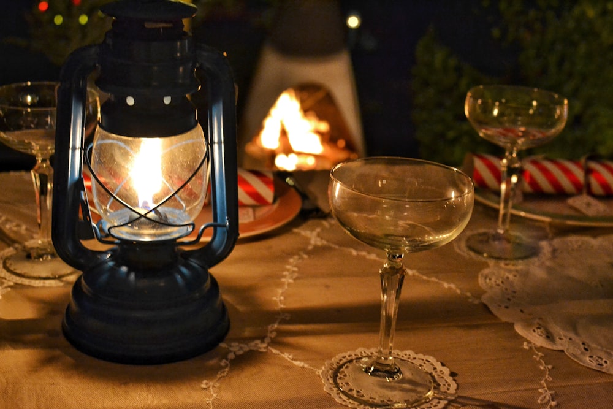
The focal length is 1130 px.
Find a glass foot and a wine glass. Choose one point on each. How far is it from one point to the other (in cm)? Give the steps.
Glass foot: at (501, 246), depth: about 100.6 cm
Wine glass: at (514, 135), depth: about 100.4 cm
Offset across the image: about 9.9 cm
Depth offset = 100.6 - 100.4 = 0.2 cm
Straight-line distance = sqrt(offset across the image^2 + depth offset^2) = sqrt(9.9^2 + 0.2^2) = 9.9 cm
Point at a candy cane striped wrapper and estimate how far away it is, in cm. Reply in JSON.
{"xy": [540, 175], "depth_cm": 110.9}
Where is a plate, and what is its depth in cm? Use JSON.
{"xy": [260, 214], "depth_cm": 103.5}
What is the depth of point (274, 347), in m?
0.831
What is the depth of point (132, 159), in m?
0.816
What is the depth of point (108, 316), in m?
0.817
